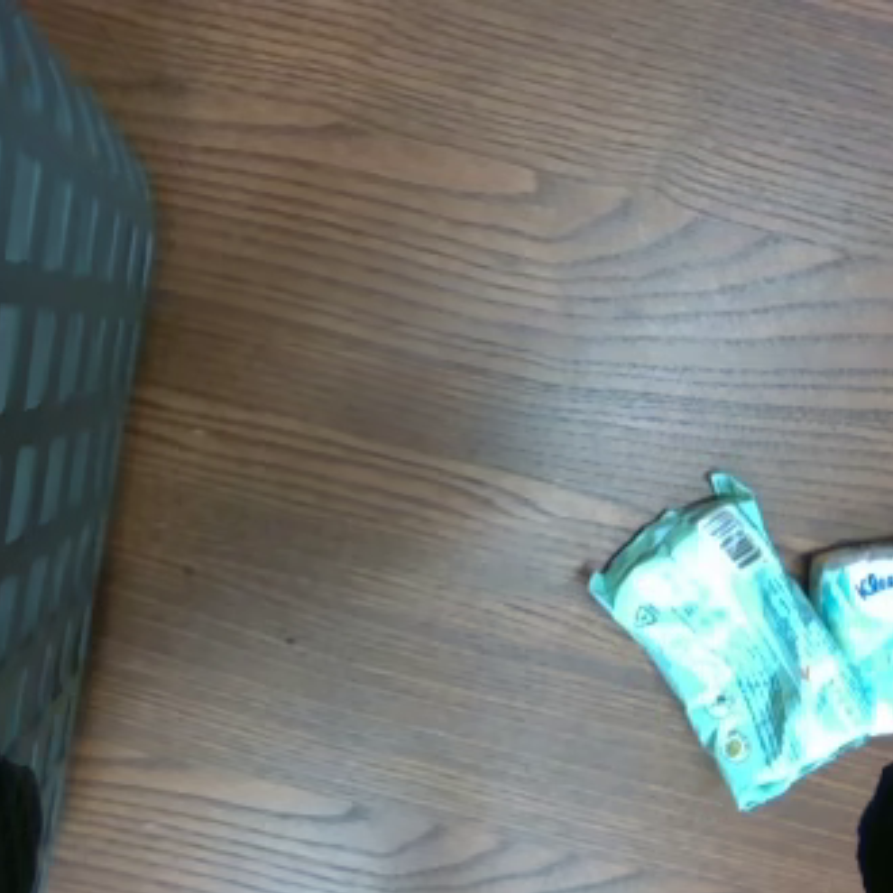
Would it be wrong to say the teal foil packet seen at 694,585 is in the right half of the picture?
=> No.
After spinning the image half a turn, is the teal foil packet seen at 694,585 on the right-hand side?
=> No.
